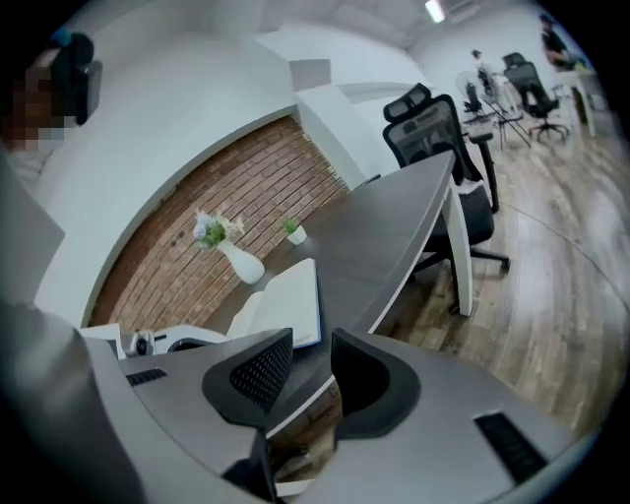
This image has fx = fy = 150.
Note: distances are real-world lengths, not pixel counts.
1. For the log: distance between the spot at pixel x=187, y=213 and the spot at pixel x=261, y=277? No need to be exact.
Around 24 inches.
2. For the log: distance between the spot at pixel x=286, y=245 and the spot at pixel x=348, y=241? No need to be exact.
Around 18 inches.
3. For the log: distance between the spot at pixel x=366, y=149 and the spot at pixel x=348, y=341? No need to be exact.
Around 49 inches.
